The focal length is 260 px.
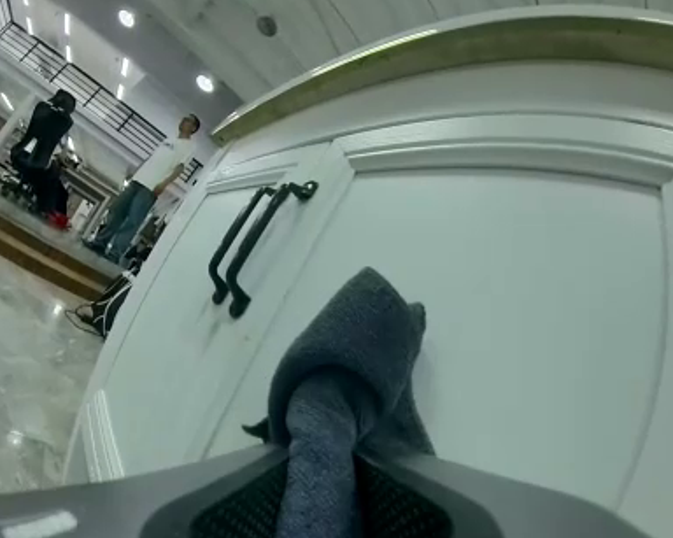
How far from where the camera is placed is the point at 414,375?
98 mm

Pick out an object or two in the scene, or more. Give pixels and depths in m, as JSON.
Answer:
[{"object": "cloth", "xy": [354, 342], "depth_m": 0.094}]

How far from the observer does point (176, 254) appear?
1.089 ft

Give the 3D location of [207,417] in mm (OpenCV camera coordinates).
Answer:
(-84, 94, 140)

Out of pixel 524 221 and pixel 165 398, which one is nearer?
pixel 524 221

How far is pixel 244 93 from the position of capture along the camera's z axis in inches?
106.64

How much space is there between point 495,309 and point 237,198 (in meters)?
0.293

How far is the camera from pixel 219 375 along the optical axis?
154 millimetres

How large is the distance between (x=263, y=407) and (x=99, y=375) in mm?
394

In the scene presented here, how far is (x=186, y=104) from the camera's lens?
4950 mm

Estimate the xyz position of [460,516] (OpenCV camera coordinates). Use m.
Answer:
(0.031, 0.059, 0.044)

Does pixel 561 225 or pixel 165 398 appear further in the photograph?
pixel 165 398

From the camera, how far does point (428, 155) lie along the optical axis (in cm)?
16.2

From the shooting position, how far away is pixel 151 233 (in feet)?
16.272

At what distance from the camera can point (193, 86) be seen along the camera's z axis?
4.760m

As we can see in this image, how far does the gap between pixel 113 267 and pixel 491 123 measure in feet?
9.003

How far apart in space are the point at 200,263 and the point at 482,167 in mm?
266

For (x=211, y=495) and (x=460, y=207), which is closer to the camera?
(x=211, y=495)
